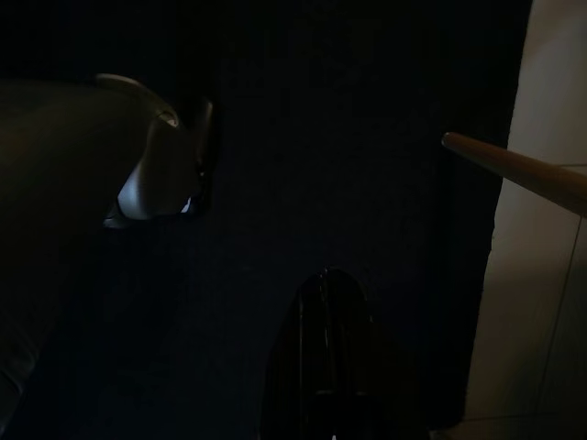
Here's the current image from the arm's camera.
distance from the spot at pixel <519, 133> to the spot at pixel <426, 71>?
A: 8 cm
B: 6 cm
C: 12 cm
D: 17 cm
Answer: D
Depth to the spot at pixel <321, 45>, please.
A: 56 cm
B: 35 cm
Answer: A
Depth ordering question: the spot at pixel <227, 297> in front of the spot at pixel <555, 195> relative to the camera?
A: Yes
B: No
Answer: B
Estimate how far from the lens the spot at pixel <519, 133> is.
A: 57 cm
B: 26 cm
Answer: A
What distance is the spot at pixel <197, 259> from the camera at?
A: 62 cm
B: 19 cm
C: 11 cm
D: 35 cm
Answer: A
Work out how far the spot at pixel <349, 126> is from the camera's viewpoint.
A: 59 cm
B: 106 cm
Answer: A
